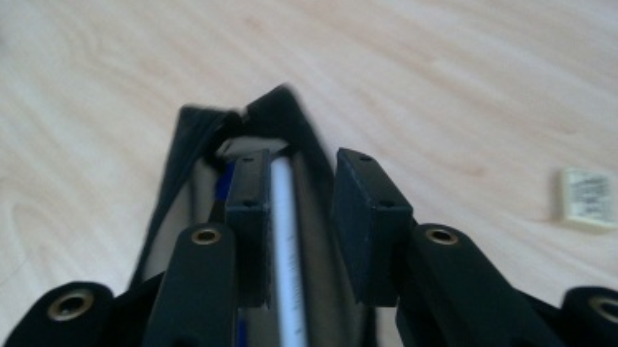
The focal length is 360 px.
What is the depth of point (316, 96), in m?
0.26
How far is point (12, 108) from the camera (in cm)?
28.3
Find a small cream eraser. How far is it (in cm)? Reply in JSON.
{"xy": [587, 200], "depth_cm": 19.2}
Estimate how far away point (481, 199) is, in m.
0.21
